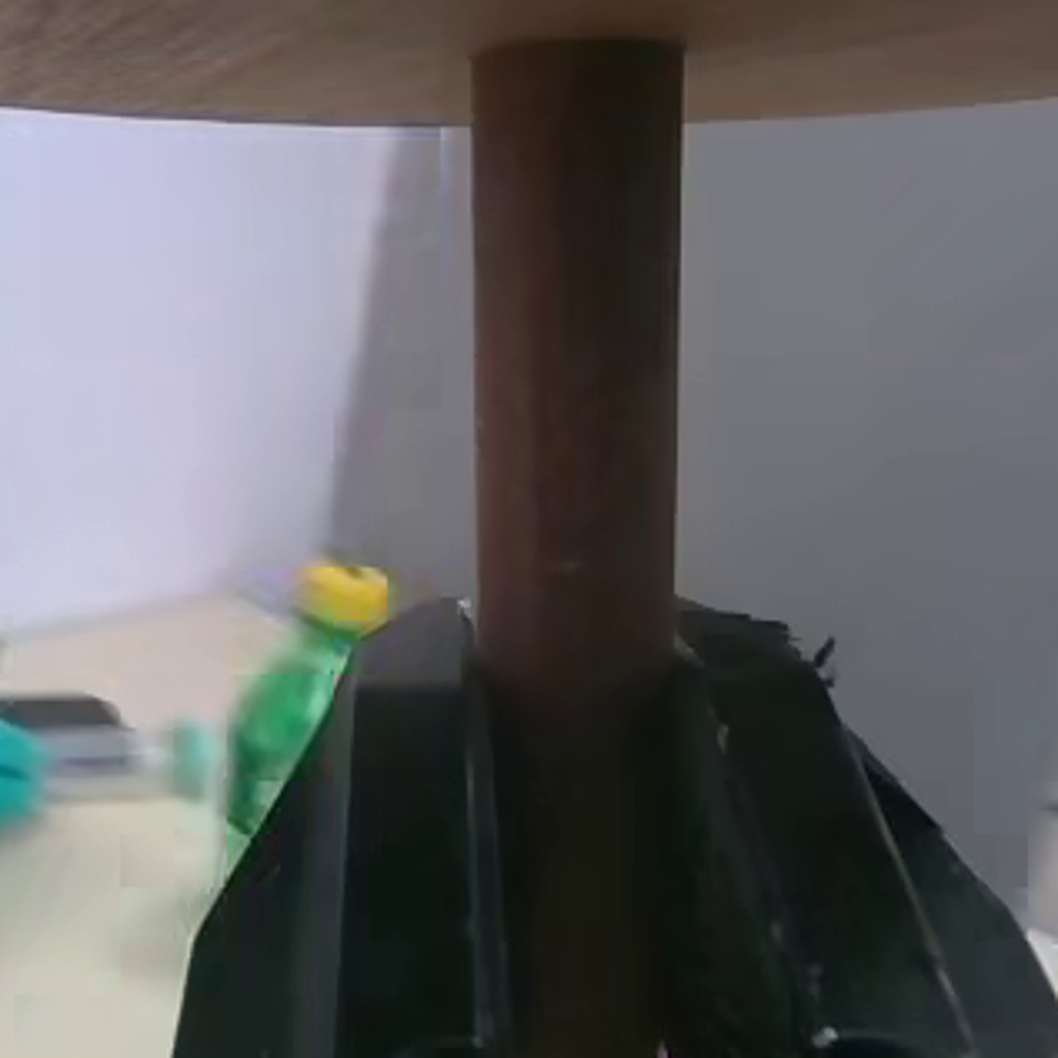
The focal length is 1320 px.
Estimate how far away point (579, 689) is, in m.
0.079
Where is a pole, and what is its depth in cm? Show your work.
Position in the image: (575, 552)
Endpoints: (485, 675), (662, 675)
Apparent size = 662 - 485 = 177 px
True size ≈ 1.1 cm
Depth = focal length × true size / apparent size = 1320 × 1.1 / 177 = 8.2 cm
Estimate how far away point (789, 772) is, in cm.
7.1
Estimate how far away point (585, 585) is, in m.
0.078
